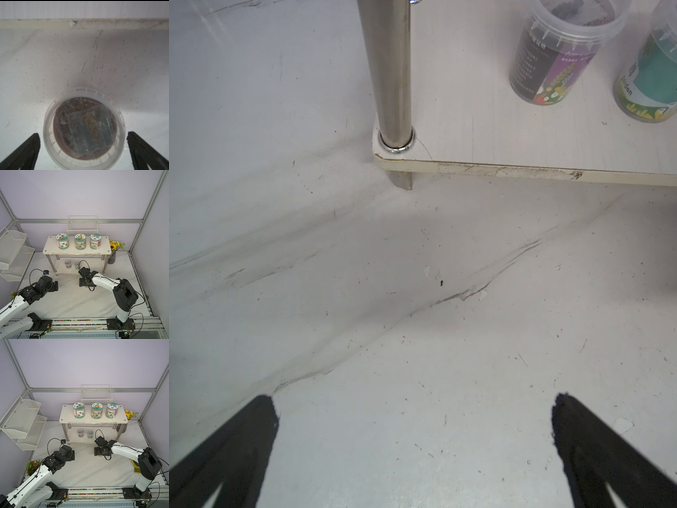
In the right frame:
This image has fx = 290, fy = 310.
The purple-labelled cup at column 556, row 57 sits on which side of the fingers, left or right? right
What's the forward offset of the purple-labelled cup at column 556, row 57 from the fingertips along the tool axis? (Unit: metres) roughly 0.178 metres
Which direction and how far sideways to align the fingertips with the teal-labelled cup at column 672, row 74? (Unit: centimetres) right by 18.1 centimetres
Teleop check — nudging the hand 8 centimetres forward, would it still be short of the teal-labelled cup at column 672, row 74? yes
